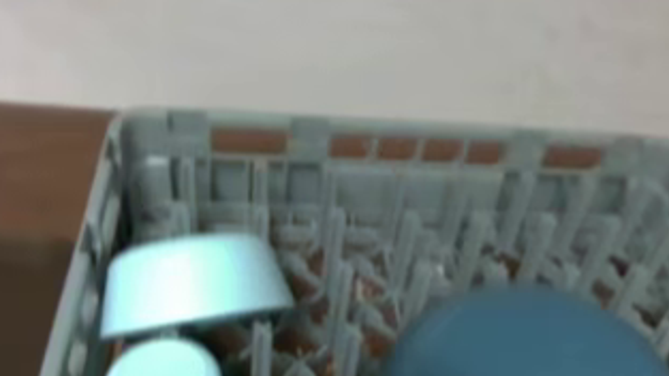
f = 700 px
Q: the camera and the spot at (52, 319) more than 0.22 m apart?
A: yes
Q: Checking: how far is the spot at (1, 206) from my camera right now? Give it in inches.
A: The spot at (1, 206) sits about 23.5 in away.
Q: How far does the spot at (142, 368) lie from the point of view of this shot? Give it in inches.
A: I'd estimate 13.8 in.
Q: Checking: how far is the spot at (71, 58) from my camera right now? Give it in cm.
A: About 68.9 cm.
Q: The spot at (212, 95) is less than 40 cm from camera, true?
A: no
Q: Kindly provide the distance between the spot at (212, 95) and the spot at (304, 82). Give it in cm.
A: Straight line: 9.3 cm.
